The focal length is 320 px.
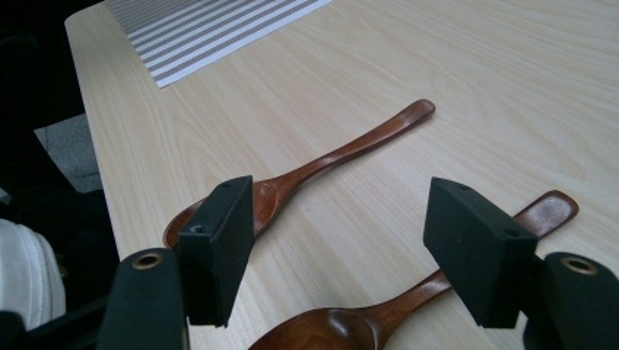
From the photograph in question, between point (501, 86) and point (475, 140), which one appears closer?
point (475, 140)

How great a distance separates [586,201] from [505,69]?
113 mm

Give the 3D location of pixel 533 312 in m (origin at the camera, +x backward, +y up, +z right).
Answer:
(-0.067, -0.030, 0.048)

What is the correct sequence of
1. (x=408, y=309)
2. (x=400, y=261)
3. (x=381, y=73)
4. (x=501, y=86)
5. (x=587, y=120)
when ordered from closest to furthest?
(x=408, y=309) → (x=400, y=261) → (x=587, y=120) → (x=501, y=86) → (x=381, y=73)

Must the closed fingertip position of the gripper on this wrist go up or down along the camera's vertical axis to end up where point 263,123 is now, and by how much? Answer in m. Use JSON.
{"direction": "up", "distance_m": 0.046}

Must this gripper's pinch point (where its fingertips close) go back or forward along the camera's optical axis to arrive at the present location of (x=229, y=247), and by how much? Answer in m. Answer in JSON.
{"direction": "back", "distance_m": 0.035}

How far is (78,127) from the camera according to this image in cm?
142.6

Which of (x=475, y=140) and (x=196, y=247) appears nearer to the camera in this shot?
(x=196, y=247)

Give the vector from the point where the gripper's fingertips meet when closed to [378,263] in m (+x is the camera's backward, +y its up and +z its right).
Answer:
(-0.048, -0.038, 0.027)

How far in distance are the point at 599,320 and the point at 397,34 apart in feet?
0.896

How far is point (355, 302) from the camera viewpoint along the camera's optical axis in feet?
0.497

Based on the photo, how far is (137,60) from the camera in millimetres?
342

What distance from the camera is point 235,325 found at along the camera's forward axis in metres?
0.155

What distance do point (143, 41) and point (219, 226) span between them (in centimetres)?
37.9

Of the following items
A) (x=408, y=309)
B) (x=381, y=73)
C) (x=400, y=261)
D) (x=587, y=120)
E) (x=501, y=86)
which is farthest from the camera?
(x=381, y=73)

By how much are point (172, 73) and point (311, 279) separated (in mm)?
252

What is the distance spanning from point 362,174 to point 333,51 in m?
0.139

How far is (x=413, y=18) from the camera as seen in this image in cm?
28.9

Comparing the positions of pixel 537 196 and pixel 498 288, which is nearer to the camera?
pixel 498 288

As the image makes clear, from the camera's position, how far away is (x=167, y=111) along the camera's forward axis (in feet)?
0.902

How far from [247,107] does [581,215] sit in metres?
0.223

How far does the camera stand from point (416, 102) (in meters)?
0.216

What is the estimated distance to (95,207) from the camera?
0.330 meters

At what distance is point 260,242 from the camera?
180 millimetres

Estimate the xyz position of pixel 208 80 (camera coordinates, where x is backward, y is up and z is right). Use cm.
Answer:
(-29.1, 8.6, -9.3)

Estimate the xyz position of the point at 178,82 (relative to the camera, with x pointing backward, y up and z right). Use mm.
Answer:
(-299, 88, -123)

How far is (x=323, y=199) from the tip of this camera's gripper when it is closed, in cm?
7.8
